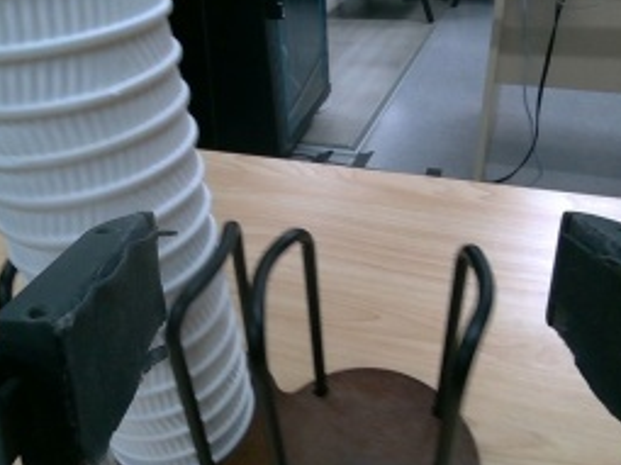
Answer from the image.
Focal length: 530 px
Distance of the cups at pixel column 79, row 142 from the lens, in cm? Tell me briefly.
Approximately 15.6 cm.
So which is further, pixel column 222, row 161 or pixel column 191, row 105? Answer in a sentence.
The more distant is pixel column 191, row 105.
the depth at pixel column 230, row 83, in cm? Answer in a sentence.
Pixel column 230, row 83 sits about 147.6 cm away.
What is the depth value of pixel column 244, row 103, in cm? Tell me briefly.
Depth: 152.3 cm.
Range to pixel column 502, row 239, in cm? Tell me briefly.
Somewhere near 40.8 cm.
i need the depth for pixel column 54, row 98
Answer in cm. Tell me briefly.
Roughly 14.7 cm from the viewpoint.
